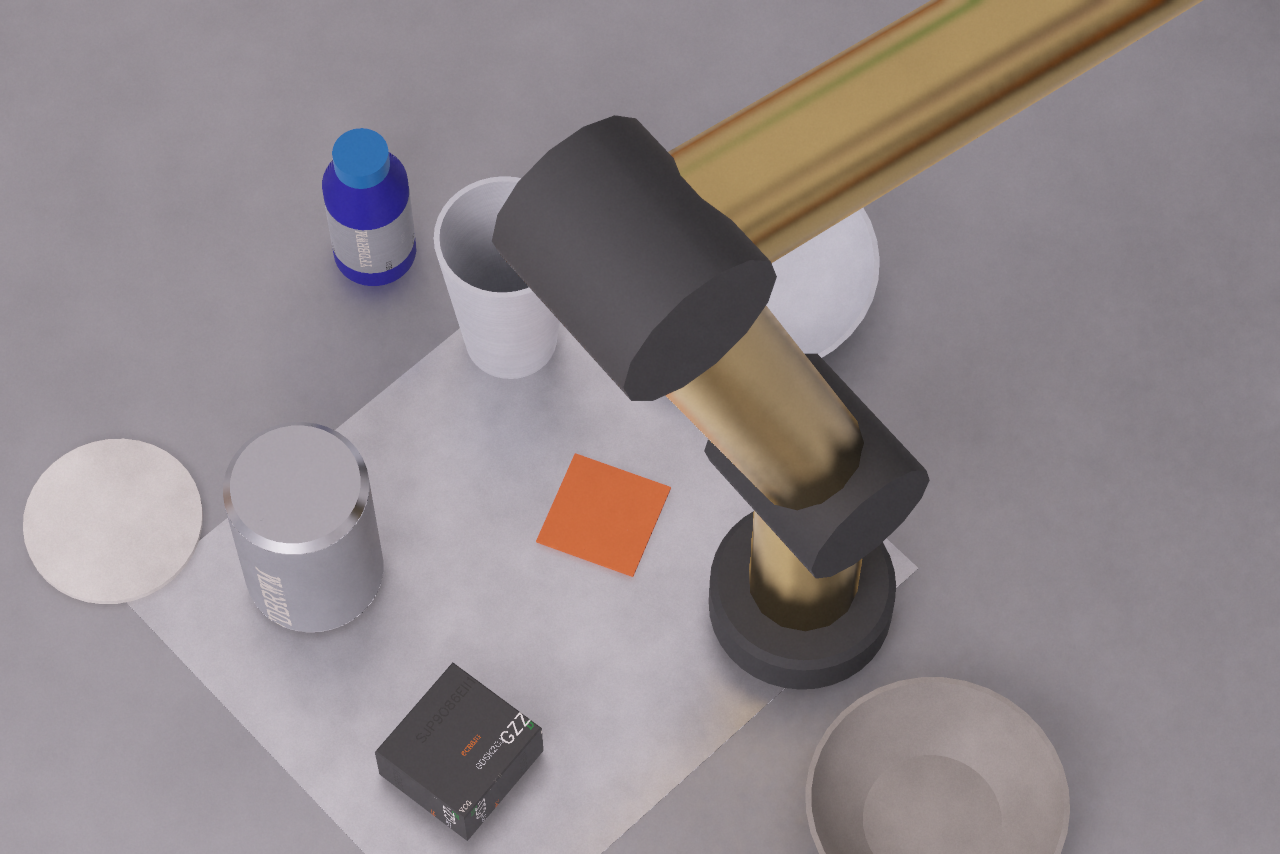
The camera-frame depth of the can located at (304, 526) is 1.60m.
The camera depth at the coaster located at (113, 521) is 1.72m.
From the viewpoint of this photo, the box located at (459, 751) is 1.63m away.
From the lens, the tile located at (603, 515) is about 1.72m away.
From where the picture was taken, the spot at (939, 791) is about 1.65m away.
